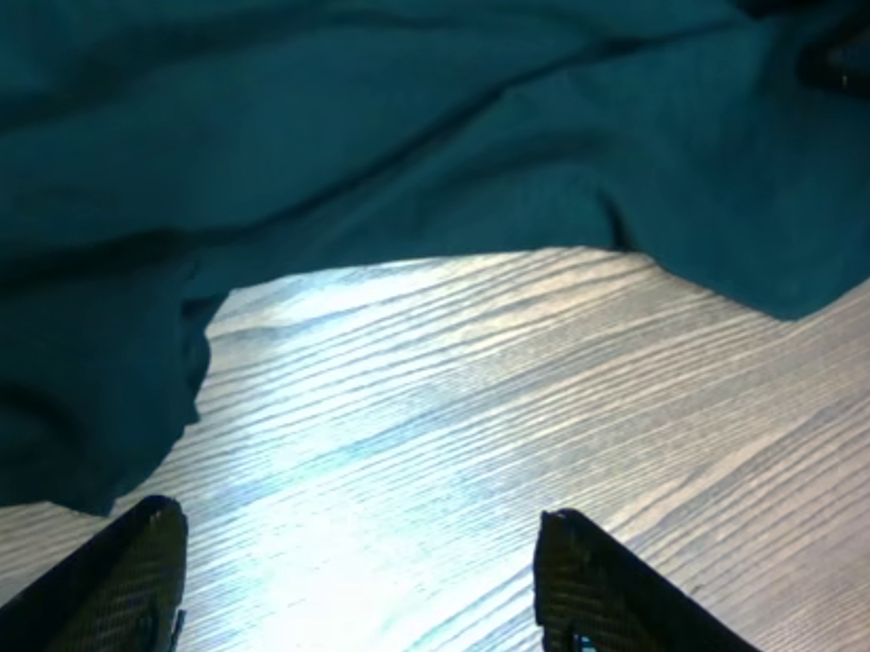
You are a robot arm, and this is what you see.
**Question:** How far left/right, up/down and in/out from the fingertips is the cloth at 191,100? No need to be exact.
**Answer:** Left: 7cm; up: 2cm; forward: 20cm

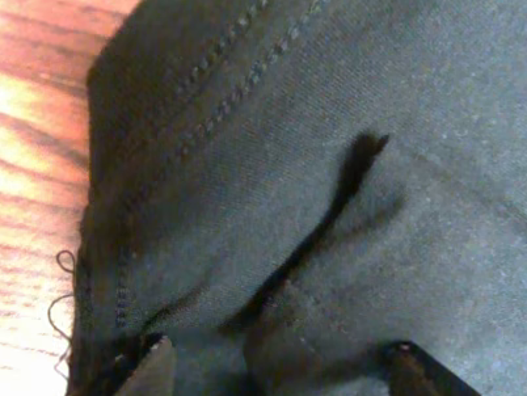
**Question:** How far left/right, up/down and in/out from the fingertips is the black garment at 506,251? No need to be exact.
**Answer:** Right: 5cm; up: 2cm; forward: 1cm

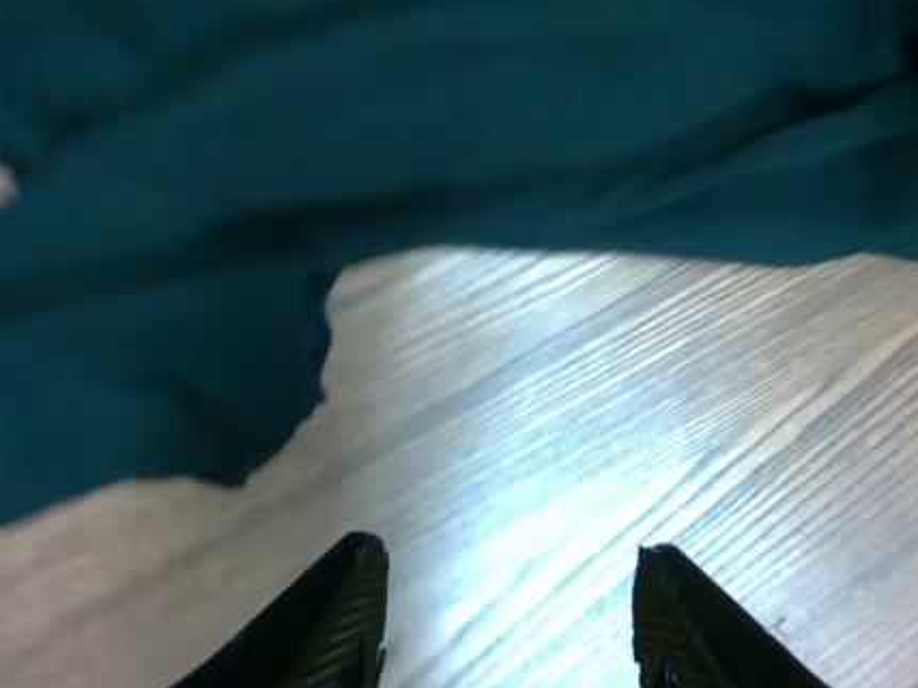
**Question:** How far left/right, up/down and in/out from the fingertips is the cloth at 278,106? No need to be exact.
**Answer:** Left: 9cm; up: 3cm; forward: 21cm

